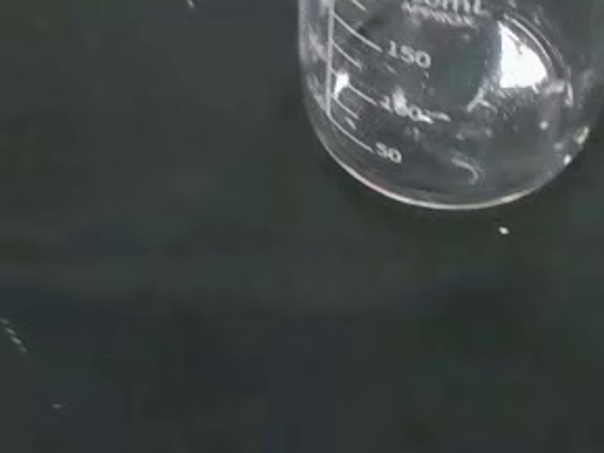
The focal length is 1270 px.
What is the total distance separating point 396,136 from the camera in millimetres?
244

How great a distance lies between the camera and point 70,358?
246 millimetres

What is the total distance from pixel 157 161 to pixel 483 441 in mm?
88

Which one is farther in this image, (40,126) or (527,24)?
(40,126)

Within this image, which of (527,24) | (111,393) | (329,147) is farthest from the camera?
(329,147)

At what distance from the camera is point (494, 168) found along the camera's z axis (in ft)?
0.823

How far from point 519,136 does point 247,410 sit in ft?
0.240

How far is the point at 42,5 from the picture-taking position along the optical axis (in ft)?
0.938

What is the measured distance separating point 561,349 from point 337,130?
2.41 inches

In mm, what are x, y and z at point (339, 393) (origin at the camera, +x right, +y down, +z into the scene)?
(7, 32, 243)

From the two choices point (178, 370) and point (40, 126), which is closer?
point (178, 370)

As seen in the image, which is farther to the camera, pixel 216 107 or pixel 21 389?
pixel 216 107

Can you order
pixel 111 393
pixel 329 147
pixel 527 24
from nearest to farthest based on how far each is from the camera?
pixel 527 24 < pixel 111 393 < pixel 329 147

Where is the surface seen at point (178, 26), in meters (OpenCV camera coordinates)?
(-0.028, -0.045, 0.284)

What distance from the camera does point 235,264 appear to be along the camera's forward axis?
0.256 meters

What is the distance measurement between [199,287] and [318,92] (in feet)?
0.150

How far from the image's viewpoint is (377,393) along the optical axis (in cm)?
24.4

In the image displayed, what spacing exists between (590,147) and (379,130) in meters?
0.052

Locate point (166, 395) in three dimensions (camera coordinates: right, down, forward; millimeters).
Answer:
(-26, 32, 243)

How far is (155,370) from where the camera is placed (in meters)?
0.245

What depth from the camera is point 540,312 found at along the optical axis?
0.826ft

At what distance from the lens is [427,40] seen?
21.5 cm

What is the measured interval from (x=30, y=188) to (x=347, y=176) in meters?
0.066
